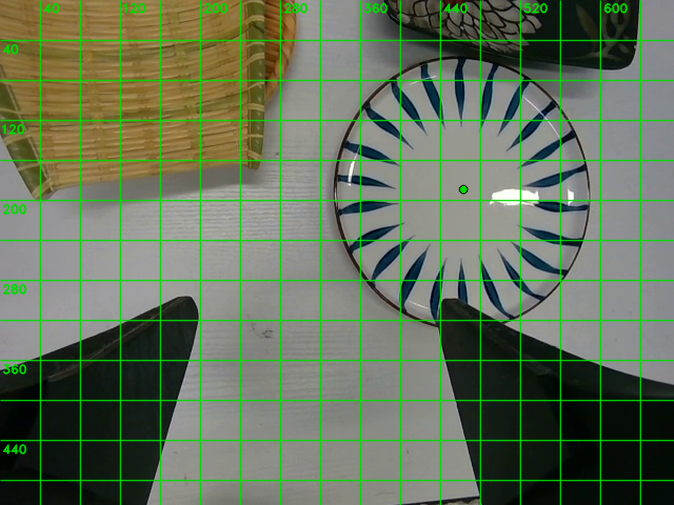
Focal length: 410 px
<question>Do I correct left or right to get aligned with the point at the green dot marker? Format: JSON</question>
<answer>{"answer": "right"}</answer>
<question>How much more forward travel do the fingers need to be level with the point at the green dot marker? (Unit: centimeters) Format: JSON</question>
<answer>{"answer_cm": 16.1}</answer>
